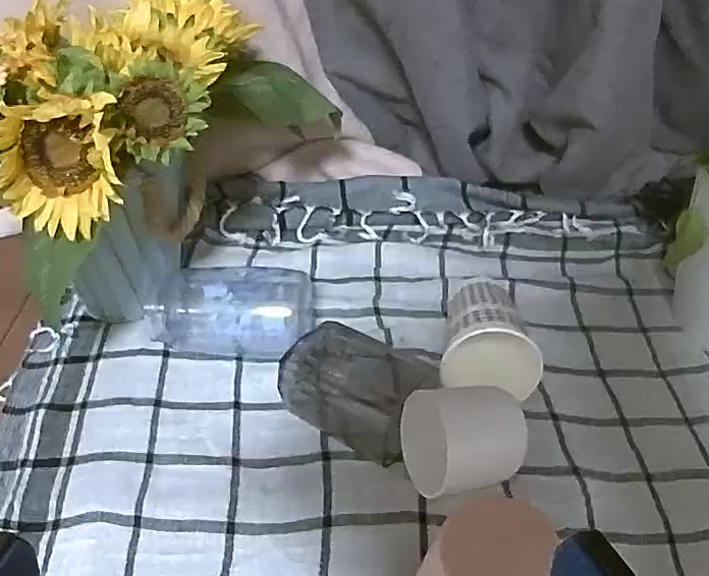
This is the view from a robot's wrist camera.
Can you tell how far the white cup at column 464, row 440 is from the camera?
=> 36 centimetres or so.
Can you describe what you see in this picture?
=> Several cups and clear containers lie on a white cloth with dark grid lines, with sunflowers in a vase at the left and a grey cloth hanging behind.
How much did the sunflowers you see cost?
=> I can't tell from the photo.
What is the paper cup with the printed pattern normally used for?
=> Holding drinks.
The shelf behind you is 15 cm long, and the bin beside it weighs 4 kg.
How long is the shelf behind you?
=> The shelf behind me is 15 cm long.
